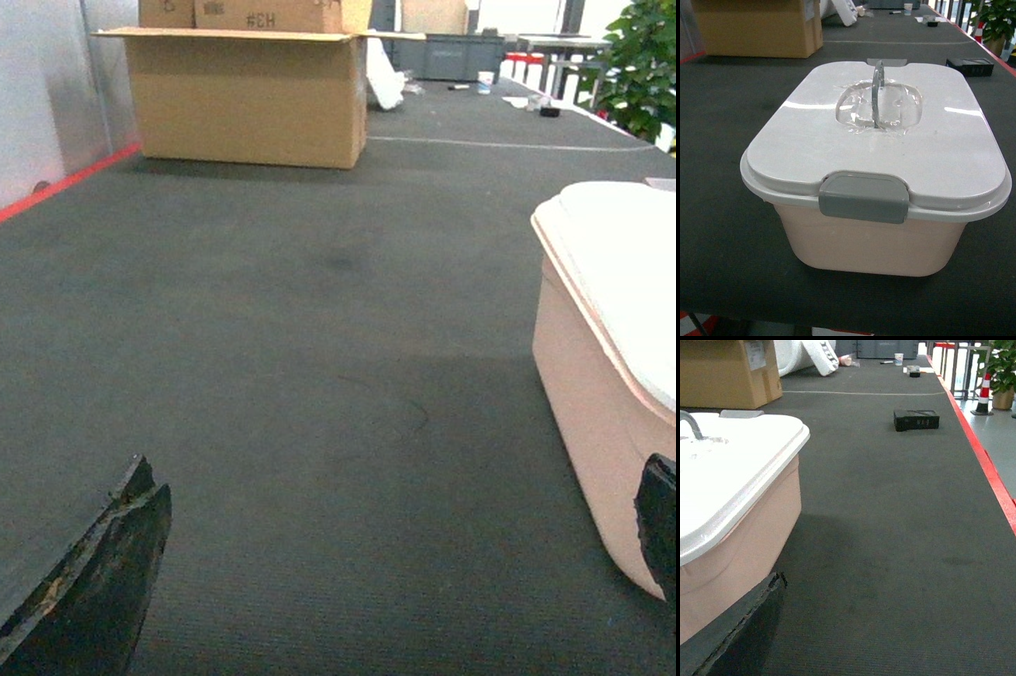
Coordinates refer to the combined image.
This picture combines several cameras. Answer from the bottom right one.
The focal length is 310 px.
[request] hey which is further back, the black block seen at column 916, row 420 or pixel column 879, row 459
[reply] the black block seen at column 916, row 420
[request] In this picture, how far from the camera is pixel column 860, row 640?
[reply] about 33 cm
